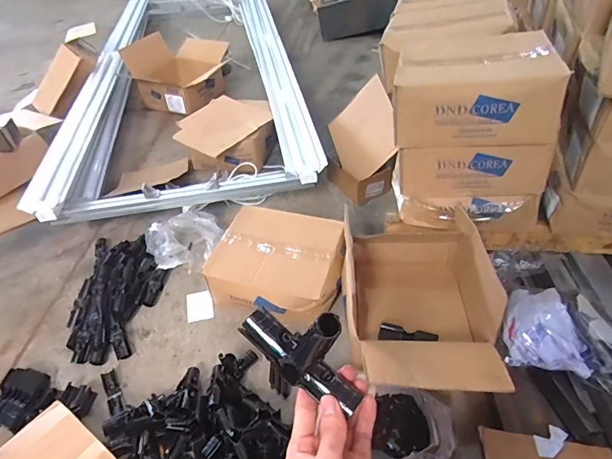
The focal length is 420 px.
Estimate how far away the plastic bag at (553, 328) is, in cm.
92.8
